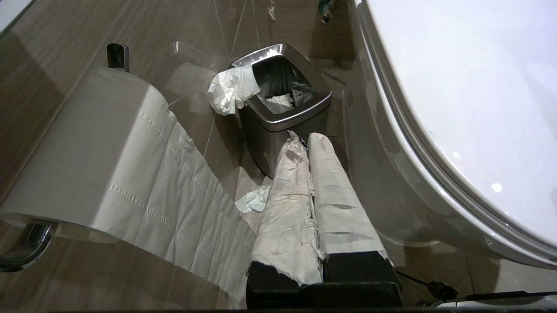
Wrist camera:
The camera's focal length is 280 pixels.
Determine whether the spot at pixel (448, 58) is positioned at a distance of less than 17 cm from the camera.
no

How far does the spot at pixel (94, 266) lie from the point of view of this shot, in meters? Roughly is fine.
Roughly 0.27 m.

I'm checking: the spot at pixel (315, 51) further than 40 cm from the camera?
yes

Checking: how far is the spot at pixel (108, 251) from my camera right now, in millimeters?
Looks like 284 mm.

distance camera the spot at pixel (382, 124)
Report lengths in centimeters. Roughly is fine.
I'd say 43 cm.

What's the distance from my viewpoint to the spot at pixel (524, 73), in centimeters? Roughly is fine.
The depth is 39 cm.

